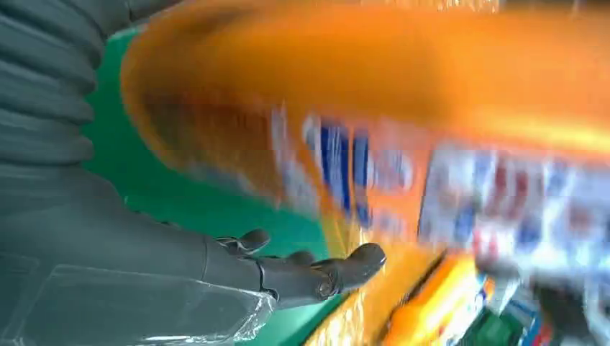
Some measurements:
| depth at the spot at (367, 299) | 406 mm. |
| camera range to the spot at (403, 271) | 449 mm. |
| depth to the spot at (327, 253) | 327 mm. |
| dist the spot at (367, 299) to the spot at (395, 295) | 81 mm. |
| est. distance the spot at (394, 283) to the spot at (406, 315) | 83 mm. |
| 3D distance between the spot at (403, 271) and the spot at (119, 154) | 399 mm. |
